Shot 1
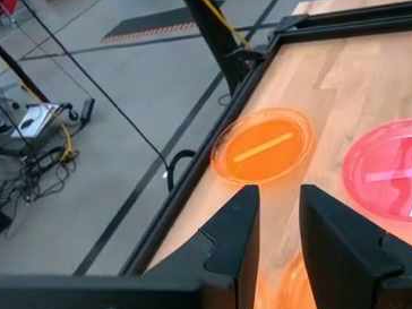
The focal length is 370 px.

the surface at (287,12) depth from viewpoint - 2.90 metres
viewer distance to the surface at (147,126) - 2.55 metres
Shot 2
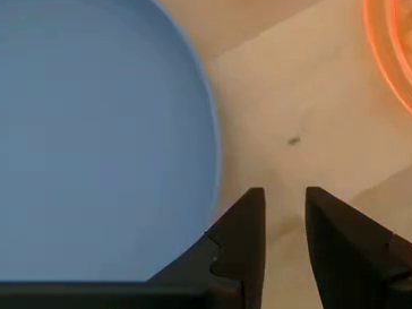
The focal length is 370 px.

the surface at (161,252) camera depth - 0.19 metres
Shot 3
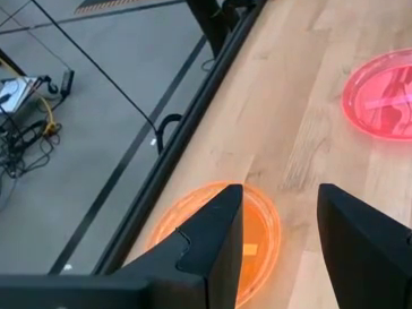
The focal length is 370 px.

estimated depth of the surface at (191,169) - 0.50 metres
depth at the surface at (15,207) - 2.30 metres
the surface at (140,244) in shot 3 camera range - 0.46 metres
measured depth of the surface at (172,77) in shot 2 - 0.19 metres
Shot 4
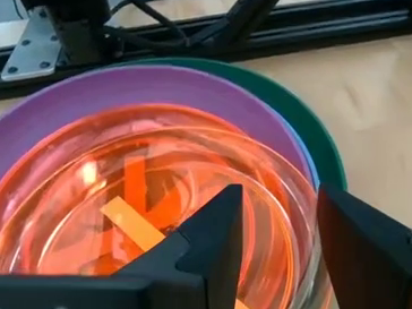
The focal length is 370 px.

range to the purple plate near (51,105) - 0.24 metres
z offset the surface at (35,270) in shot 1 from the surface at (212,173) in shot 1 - 1.49 metres
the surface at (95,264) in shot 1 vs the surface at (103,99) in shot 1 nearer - the surface at (95,264) in shot 1
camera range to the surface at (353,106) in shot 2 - 0.18 metres
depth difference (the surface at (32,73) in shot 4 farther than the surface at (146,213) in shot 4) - 0.16 metres
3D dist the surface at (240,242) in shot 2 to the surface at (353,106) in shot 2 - 0.13 metres
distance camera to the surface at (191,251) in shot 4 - 0.07 metres
